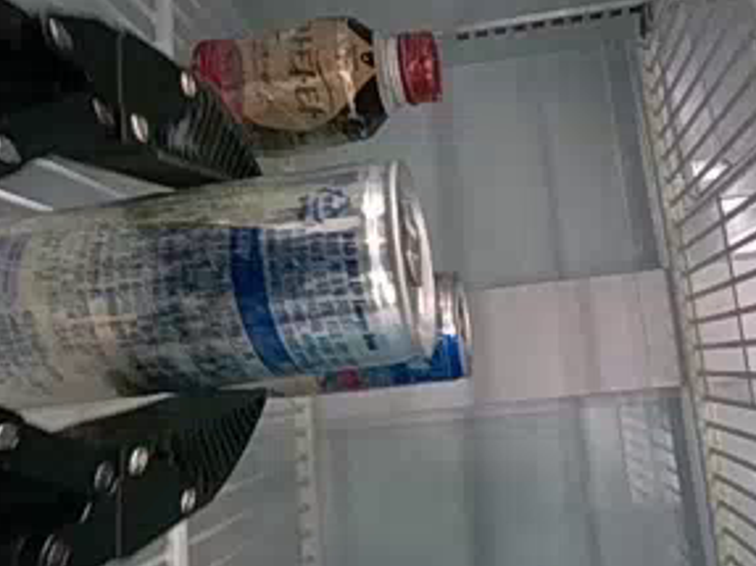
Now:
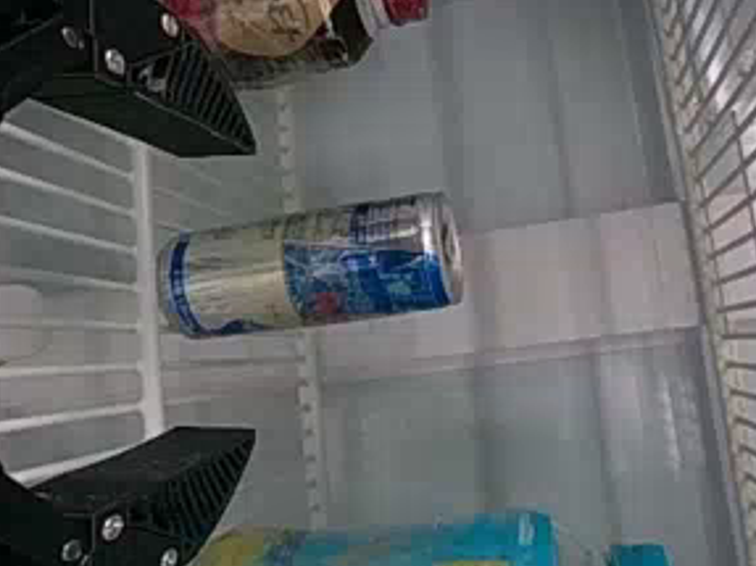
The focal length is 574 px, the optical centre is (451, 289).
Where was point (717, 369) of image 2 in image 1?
[697, 428]
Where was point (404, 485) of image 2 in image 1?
[395, 533]
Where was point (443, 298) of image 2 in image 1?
[457, 372]
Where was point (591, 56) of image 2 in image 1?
[583, 127]
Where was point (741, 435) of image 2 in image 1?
[719, 492]
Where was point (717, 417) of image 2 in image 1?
[696, 470]
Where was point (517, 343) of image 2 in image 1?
[509, 398]
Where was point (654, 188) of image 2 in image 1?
[641, 255]
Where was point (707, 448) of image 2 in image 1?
[685, 501]
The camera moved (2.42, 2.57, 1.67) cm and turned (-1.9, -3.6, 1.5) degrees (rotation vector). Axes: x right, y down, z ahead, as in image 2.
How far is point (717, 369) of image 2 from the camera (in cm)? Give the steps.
Same point in image 1: (697, 428)
Lens distortion: small
Corrected for the turn = (697, 428) rotated by (1.9, 3.6, -1.5) degrees = (742, 405)
Disparity in y = 405 - 369 = 36 px
Pixels from centre = 405 - 289 = 116 px
Depth = (focal length * move down - pixels from centre * move ahead) / disparity = (574 * 2.57 - 116 * 1.67) / 36 = (1475.18 - 193.72) / 36 = 1281.46 / 36 = 35.6 cm
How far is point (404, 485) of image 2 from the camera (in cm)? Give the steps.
Same point in image 1: (395, 533)
Lens distortion: small
Corrected for the turn = (395, 533) rotated by (1.9, 3.6, -1.5) degrees = (438, 511)
Disparity in x = 438 - 404 = 34 px
Pixels from centre = 438 - 451 = -13 px
Depth = (focal length * move right - pixels from centre * move ahead) / disparity = (574 * 2.42 - (-13) * 1.67) / 34 = (1389.08 - (-21.71)) / 34 = 1410.79 / 34 = 41.5 cm
